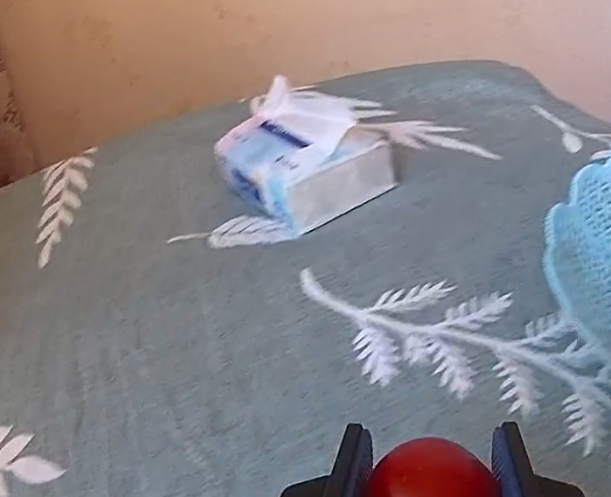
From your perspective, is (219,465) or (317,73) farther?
(317,73)

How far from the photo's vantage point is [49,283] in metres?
0.408

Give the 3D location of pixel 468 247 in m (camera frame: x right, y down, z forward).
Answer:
(0.105, -0.002, 0.338)

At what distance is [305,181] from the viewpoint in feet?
1.212

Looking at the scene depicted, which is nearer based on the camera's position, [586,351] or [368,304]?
[586,351]

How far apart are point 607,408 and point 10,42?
4.011 feet

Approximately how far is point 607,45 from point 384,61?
643 mm

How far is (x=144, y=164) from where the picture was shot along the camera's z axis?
1.685 ft

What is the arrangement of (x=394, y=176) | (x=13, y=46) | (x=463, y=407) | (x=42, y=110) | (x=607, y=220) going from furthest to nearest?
(x=42, y=110), (x=13, y=46), (x=394, y=176), (x=607, y=220), (x=463, y=407)

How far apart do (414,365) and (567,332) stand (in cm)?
8.7

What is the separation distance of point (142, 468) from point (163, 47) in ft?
3.285

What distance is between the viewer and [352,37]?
3.718 ft

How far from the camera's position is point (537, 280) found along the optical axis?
11.82 inches

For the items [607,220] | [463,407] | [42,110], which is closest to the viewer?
[463,407]

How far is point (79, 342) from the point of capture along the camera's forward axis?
34.2cm

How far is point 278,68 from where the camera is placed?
1140 millimetres

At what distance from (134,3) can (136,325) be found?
908 mm

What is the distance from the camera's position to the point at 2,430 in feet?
0.956

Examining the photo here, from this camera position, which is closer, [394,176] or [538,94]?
[394,176]

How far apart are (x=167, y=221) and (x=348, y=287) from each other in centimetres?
18.9

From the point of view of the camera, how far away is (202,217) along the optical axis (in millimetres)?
437

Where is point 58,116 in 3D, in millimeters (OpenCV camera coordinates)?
(-559, -294, 1084)

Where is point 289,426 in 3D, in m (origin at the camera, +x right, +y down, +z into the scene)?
(-0.010, 0.086, 0.256)
